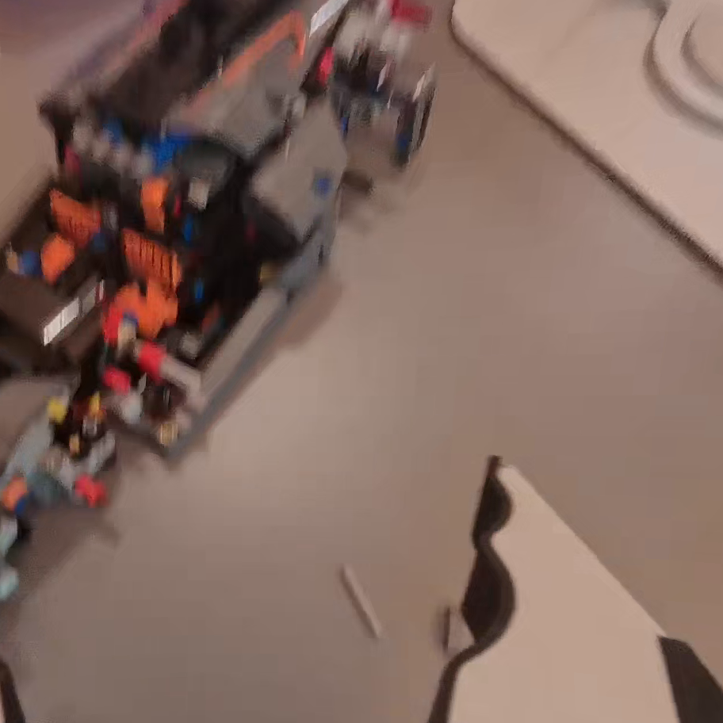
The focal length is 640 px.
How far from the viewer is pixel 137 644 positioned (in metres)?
0.181

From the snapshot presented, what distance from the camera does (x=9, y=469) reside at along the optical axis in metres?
0.172

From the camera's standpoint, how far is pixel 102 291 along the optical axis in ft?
0.688

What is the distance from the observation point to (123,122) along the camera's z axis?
8.47 inches

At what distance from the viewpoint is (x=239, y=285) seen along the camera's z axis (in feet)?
0.818

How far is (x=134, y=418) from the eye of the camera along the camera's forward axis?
0.684ft

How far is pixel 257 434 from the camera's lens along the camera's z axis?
0.748ft

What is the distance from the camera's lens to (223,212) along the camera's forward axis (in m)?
0.242

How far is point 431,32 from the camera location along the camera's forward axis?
35.2 cm
